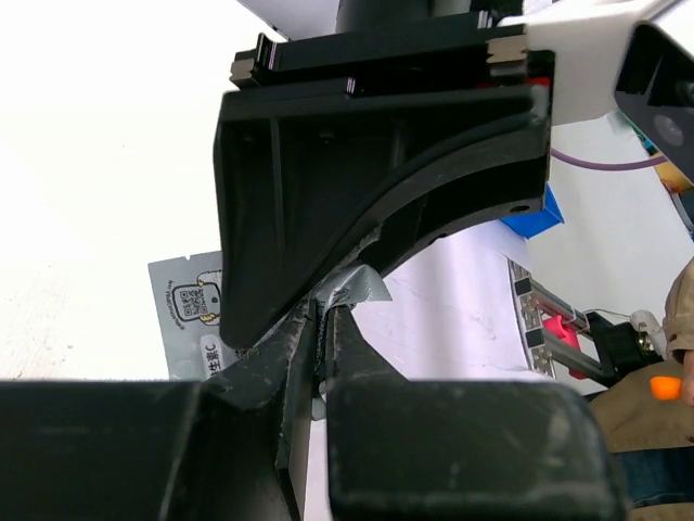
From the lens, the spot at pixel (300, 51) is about 0.132 metres away.
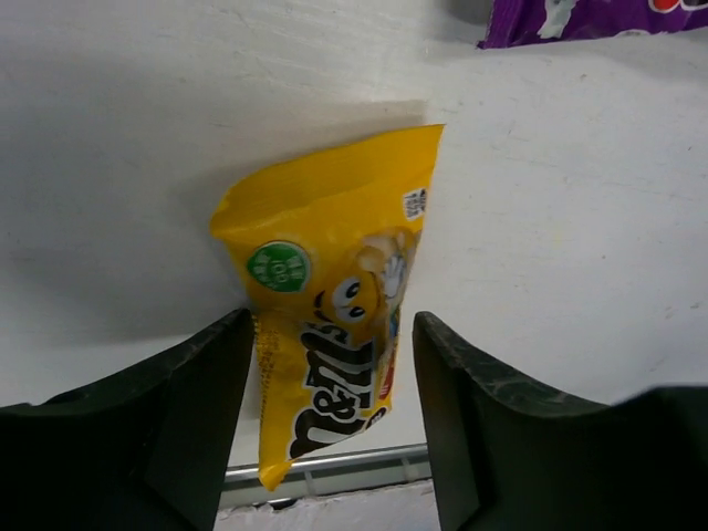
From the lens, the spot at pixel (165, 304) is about 0.137 metres away.
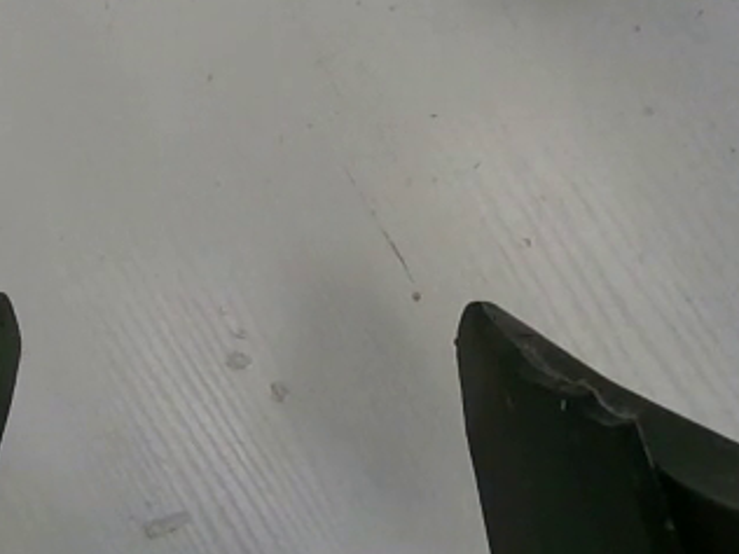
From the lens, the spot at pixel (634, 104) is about 0.264 metres away.
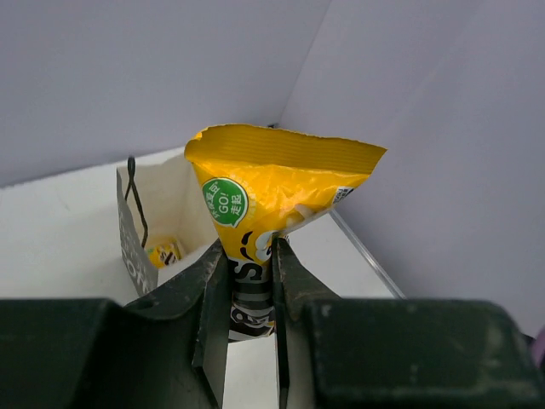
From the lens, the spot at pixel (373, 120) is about 0.612 metres away.
